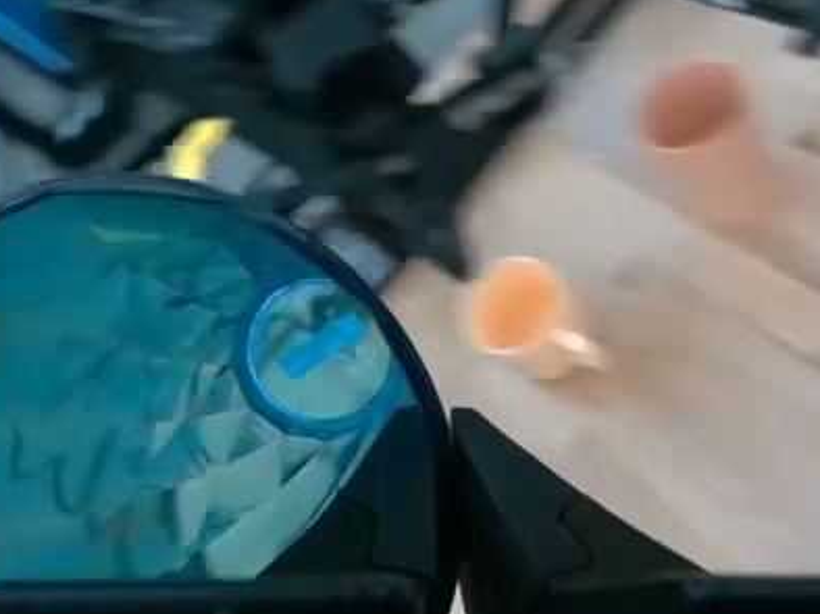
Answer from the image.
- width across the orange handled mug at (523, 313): 80 mm
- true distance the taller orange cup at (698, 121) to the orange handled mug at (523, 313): 205 mm
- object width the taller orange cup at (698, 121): 71 mm
